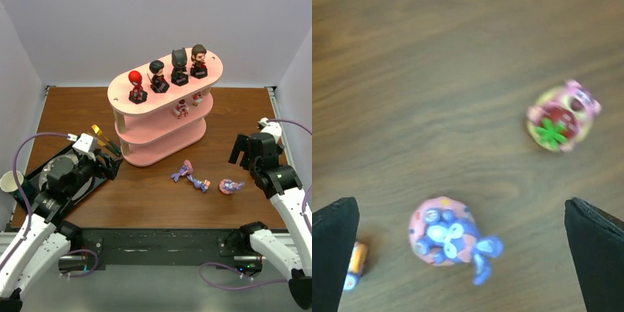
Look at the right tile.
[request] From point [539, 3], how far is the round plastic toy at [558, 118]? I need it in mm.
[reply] 131 mm
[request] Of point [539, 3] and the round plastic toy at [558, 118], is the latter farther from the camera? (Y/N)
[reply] N
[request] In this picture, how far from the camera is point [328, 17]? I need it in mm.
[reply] 350 mm
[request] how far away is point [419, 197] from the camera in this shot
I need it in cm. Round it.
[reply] 34 cm
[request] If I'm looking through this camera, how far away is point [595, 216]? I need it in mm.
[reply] 119 mm
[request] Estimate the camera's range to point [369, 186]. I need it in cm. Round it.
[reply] 34 cm
